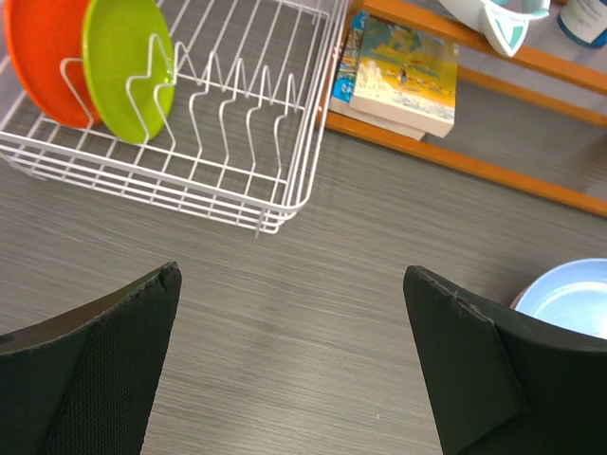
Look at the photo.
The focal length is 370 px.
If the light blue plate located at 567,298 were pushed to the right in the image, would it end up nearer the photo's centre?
no
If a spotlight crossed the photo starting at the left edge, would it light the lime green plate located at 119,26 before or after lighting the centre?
before
